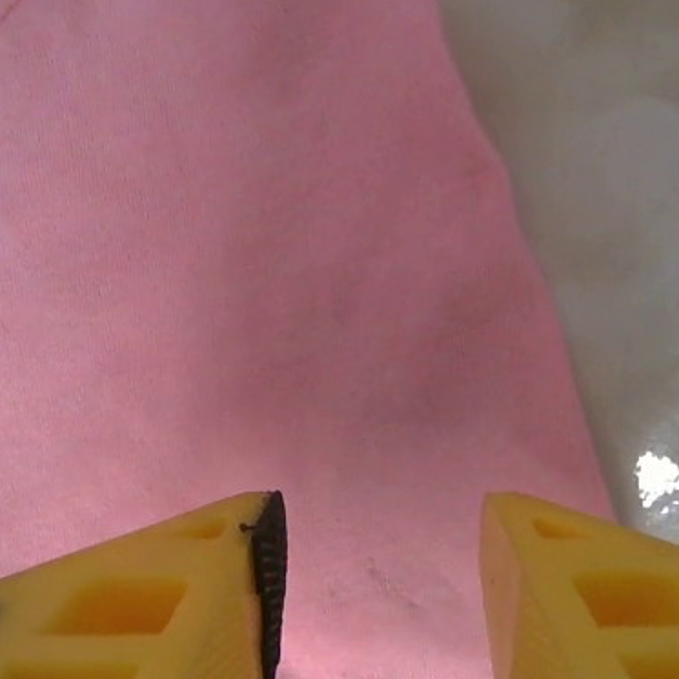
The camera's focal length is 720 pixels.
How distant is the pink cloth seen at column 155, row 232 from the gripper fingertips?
56 millimeters
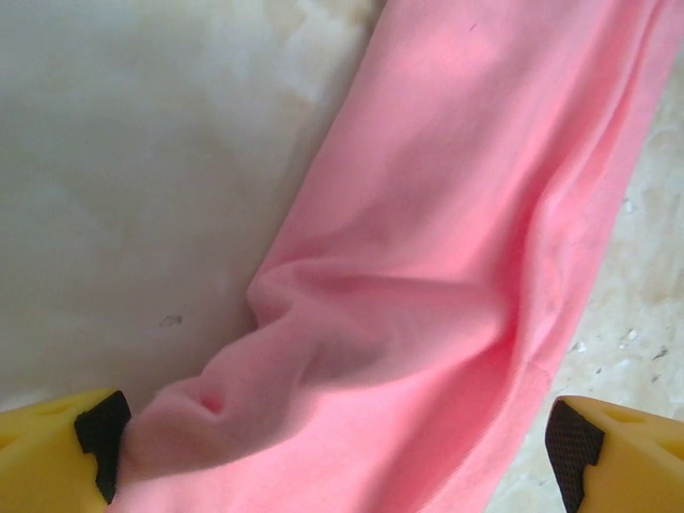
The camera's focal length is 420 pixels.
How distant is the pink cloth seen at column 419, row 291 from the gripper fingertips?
67 millimeters
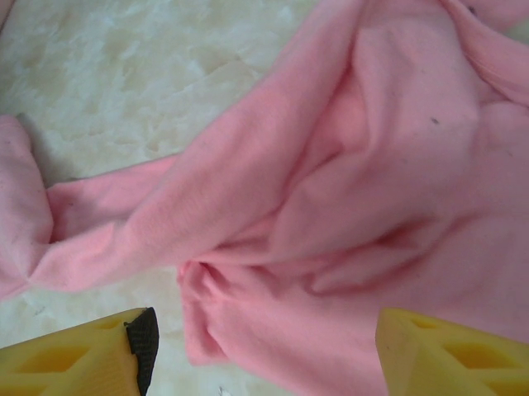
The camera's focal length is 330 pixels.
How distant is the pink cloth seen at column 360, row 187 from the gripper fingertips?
102 millimeters
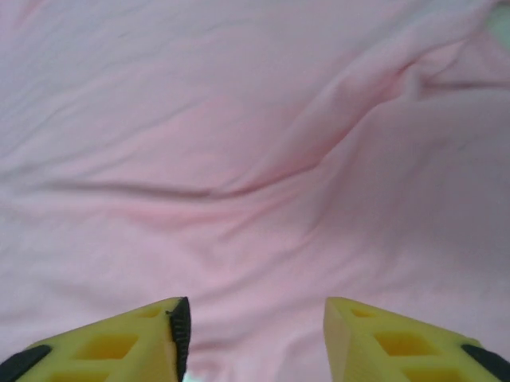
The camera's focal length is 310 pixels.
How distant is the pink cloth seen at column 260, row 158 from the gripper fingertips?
139 millimeters
